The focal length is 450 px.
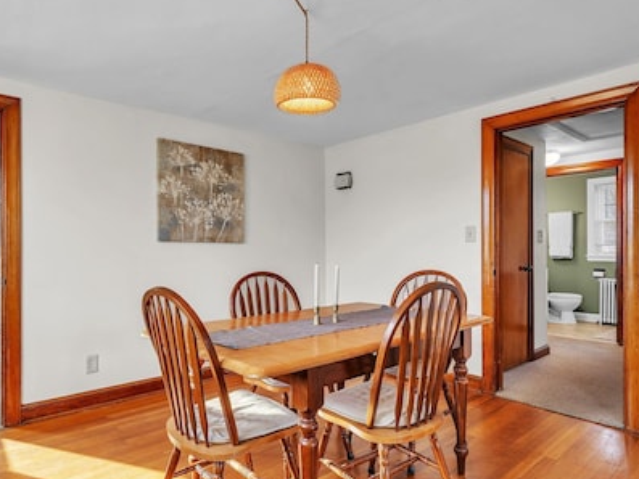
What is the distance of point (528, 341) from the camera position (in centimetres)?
436

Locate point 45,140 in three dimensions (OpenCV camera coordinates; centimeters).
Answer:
(-182, -65, 291)

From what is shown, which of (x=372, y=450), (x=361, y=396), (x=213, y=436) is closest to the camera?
(x=213, y=436)

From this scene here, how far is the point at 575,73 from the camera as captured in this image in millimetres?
2975

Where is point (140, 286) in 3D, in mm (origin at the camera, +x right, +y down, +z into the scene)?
(-1369, 366, 3350)

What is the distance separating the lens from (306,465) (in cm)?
149

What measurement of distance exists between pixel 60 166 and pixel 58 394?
154 cm

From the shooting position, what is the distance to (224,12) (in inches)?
82.2

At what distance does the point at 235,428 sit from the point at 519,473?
1538mm

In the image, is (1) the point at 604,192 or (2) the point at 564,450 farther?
(1) the point at 604,192

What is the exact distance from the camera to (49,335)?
288 cm

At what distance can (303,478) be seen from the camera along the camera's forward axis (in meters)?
1.49

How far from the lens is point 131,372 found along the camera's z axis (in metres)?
3.28

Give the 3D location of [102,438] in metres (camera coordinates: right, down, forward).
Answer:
(-1.28, 1.17, 2.53)

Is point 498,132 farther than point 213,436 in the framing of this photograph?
Yes

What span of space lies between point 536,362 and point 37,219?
4362 millimetres

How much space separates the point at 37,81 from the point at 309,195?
2578mm

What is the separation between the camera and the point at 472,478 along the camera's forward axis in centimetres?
218

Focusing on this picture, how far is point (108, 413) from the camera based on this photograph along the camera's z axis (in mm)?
2917

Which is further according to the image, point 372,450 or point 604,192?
point 604,192

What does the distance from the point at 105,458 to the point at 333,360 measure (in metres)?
1.55

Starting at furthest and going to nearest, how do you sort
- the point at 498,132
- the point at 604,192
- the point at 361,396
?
the point at 604,192, the point at 498,132, the point at 361,396

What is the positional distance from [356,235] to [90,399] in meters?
2.71
